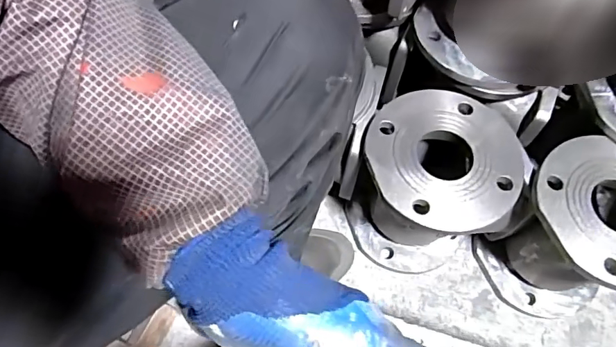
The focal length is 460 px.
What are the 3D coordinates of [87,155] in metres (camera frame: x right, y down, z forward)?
(-0.104, -0.008, 0.215)

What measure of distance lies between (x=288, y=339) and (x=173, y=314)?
1.478ft

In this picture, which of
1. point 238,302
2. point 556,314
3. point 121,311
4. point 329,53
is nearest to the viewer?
point 238,302

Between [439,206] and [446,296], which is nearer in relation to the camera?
[439,206]

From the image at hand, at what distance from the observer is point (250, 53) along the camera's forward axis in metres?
0.274

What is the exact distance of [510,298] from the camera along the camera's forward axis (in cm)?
63.8

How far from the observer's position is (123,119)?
0.721ft

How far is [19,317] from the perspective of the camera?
0.921ft

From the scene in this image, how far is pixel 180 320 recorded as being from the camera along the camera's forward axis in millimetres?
621

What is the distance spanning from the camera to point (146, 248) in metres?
0.207

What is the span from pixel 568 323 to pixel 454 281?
162 mm

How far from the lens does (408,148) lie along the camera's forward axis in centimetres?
51.7

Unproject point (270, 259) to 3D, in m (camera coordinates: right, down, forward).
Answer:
(-0.018, 0.042, 0.224)

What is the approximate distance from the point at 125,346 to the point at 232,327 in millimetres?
414

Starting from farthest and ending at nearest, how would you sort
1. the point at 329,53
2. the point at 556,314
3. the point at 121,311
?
the point at 556,314
the point at 121,311
the point at 329,53

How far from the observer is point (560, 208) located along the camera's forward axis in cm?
49.6

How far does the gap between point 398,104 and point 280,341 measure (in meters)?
0.394

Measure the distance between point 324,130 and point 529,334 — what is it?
51.5cm

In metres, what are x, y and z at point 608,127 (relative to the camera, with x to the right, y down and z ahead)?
(0.348, -0.053, 0.529)

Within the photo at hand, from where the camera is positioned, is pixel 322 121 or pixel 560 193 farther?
pixel 560 193

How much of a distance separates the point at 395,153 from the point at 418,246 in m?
0.197

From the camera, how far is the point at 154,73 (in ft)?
0.752

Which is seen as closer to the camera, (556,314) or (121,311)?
(121,311)
